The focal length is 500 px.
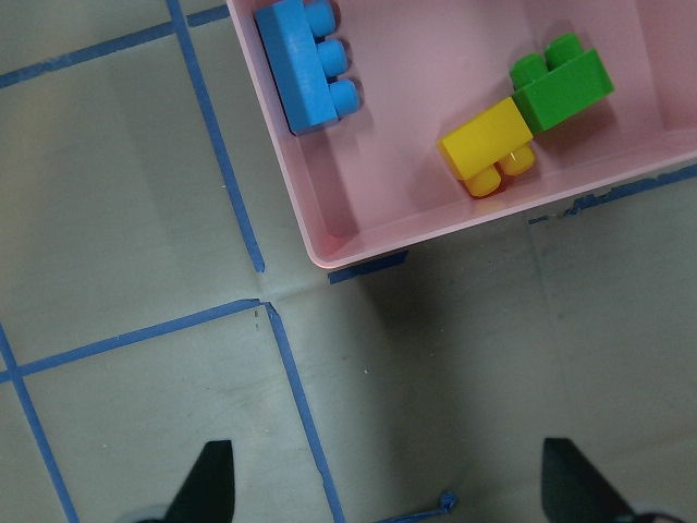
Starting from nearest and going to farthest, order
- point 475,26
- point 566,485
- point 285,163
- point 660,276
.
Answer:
point 566,485 → point 285,163 → point 475,26 → point 660,276

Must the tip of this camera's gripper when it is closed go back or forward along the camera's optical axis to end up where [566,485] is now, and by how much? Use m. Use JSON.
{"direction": "back", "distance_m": 0.032}

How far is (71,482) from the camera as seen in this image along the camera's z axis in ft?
1.538

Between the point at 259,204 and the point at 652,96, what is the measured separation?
1.137 feet

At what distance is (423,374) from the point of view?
0.459 meters

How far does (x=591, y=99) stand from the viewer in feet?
1.292

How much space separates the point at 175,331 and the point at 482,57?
35.5 cm

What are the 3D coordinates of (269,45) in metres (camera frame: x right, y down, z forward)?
(-0.063, -0.167, 0.386)

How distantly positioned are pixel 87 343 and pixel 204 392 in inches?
4.42

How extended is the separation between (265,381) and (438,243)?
0.653 ft

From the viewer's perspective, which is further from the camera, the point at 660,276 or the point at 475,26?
the point at 660,276

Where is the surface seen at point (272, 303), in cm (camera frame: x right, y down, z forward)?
(-7.0, 3.5, 44.9)

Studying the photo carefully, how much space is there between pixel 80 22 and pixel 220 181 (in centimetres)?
17.2

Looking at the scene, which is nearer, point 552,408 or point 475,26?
point 475,26

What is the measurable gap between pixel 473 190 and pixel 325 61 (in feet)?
0.513

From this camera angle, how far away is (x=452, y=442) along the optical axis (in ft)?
1.532

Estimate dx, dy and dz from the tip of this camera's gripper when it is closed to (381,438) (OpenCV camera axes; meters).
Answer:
(0.016, 0.104, 0.305)

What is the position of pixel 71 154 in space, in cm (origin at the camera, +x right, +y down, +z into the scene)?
(-23.9, -9.3, 43.0)

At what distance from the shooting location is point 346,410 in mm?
462

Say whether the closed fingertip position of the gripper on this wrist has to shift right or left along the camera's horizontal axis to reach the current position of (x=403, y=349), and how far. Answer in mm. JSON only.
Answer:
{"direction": "right", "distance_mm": 35}

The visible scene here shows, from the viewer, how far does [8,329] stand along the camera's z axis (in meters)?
0.449

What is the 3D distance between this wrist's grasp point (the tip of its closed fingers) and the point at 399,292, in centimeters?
29.2

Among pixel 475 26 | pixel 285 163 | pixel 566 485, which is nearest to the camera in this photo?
pixel 566 485

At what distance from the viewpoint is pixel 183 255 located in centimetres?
44.3

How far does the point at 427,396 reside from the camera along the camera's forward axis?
0.461m

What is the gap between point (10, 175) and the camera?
17.00 inches

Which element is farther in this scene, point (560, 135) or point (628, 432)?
point (628, 432)
